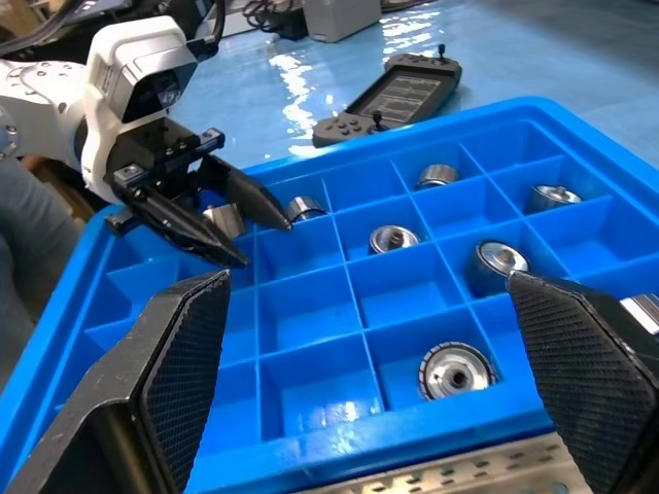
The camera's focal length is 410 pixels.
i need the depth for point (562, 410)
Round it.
0.08 m
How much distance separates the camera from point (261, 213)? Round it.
0.25 m
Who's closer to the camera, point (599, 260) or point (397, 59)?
Point (599, 260)
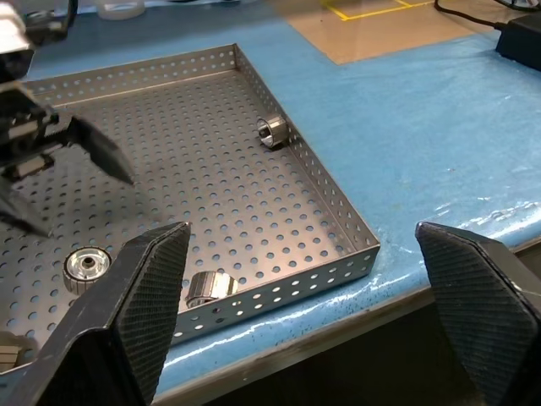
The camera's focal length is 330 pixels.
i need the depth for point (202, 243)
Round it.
0.29 m
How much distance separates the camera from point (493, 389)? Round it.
0.07 m
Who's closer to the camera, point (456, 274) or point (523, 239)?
Point (456, 274)
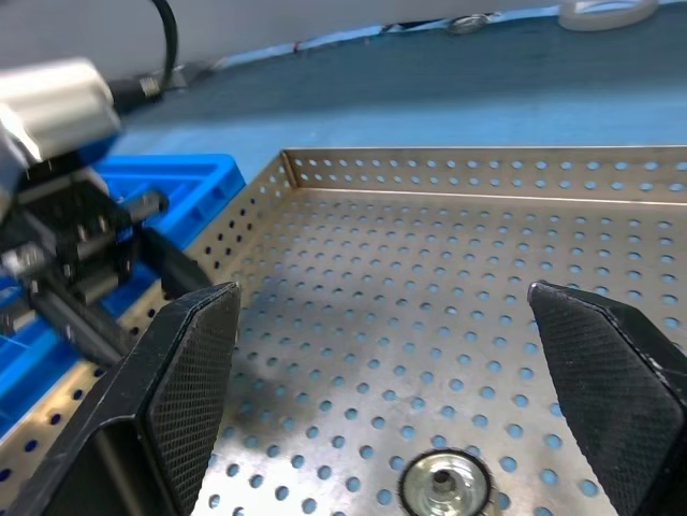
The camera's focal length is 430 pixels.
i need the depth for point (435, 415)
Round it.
0.19 m
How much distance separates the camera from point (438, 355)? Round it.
0.22 m
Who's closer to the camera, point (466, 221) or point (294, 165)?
Point (466, 221)
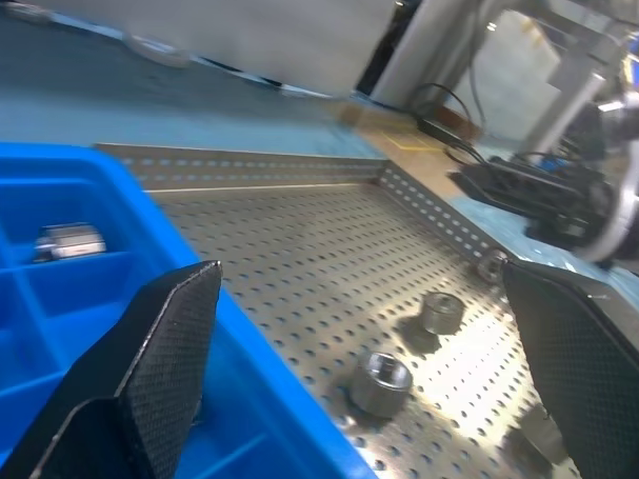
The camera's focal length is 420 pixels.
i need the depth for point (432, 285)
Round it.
0.41 m
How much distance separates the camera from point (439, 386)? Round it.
0.28 m
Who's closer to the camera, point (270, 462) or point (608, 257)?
Point (270, 462)
